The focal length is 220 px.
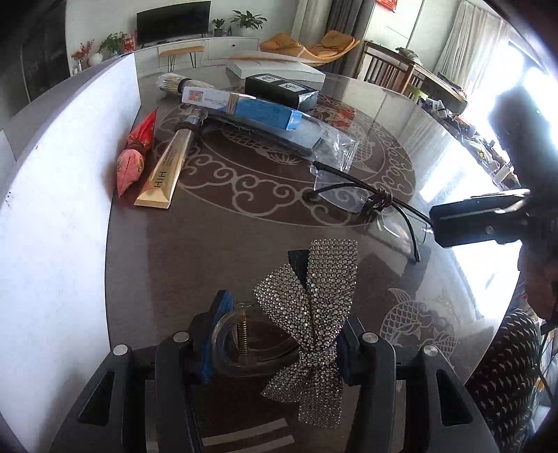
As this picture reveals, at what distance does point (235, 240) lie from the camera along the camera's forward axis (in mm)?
156

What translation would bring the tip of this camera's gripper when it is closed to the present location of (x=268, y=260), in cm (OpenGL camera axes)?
(-0.3, 2.2, -2.1)

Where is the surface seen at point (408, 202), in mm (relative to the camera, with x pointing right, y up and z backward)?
(159, 46, -215)

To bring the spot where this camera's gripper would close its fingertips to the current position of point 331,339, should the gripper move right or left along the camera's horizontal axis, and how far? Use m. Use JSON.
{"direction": "right", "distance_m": 0.024}

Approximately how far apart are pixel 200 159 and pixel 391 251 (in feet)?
0.67

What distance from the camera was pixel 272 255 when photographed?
154 millimetres

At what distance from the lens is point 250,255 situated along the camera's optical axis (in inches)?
5.97

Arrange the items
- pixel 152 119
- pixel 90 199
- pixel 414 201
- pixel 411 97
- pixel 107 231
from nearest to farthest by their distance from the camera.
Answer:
1. pixel 90 199
2. pixel 107 231
3. pixel 152 119
4. pixel 414 201
5. pixel 411 97

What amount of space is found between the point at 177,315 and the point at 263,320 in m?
0.06

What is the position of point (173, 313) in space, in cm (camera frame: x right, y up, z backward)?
(-6.4, -4.6, -12.2)

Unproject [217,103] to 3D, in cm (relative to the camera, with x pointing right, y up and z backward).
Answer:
(-6.2, 15.3, -19.7)

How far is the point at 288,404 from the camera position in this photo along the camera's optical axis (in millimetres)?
103

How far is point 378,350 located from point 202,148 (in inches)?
9.06

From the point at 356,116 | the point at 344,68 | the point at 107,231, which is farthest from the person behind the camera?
the point at 344,68

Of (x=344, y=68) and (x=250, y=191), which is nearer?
(x=250, y=191)

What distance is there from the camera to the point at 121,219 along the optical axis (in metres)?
0.15

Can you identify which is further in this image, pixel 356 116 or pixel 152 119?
pixel 356 116

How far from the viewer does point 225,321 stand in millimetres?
94

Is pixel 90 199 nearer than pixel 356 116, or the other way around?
pixel 90 199

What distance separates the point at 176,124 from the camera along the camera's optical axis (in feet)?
0.75

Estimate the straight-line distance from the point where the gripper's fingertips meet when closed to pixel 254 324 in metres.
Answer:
0.02

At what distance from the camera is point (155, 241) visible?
0.475 ft

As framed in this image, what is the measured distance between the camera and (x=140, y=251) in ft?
0.46

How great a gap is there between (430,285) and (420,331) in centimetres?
4.9

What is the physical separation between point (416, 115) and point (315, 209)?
1.969 feet

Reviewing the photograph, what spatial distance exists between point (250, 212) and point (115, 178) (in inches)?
5.72

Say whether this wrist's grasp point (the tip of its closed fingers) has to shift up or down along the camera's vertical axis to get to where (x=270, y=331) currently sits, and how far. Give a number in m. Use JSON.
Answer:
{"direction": "down", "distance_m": 0.020}
